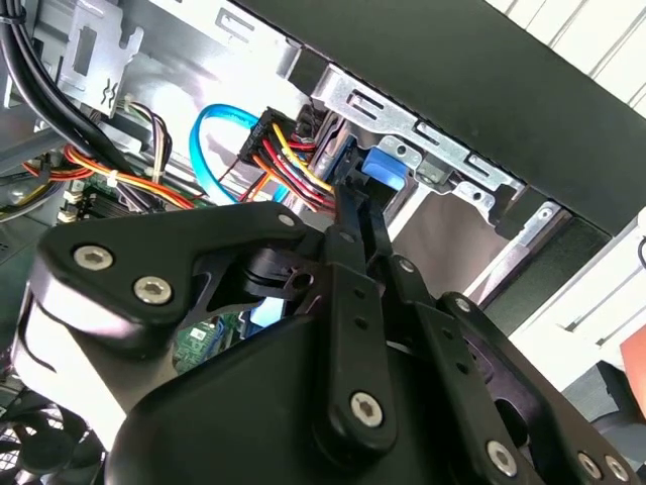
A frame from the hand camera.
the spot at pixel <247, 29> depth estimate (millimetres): 120
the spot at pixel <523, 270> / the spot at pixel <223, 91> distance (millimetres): 236
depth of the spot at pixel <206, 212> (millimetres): 98
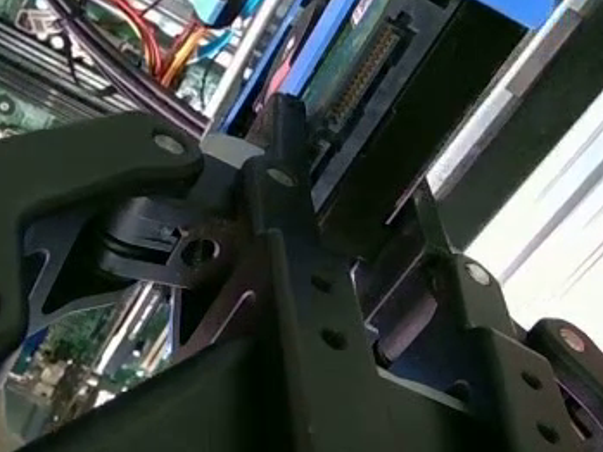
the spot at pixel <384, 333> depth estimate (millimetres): 130
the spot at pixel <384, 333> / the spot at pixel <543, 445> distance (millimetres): 49
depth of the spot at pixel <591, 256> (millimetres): 451
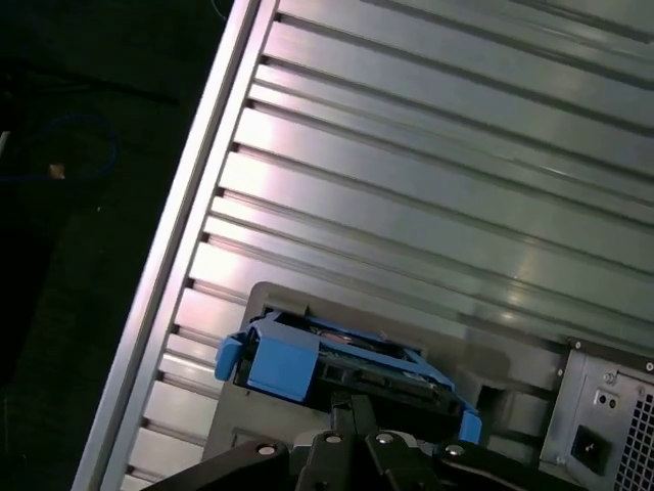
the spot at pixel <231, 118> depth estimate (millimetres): 339
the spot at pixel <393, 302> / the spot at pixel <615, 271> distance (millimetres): 191
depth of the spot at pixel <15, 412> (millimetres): 1096
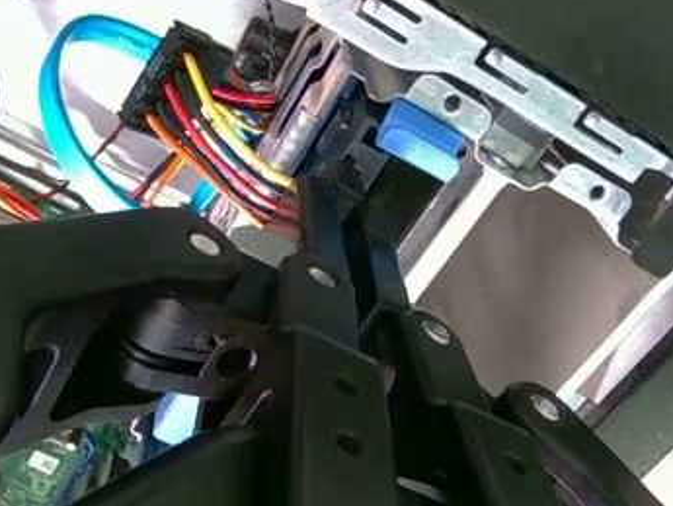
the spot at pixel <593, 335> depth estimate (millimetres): 180
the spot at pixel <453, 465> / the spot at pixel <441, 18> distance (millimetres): 75
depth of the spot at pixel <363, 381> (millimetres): 96
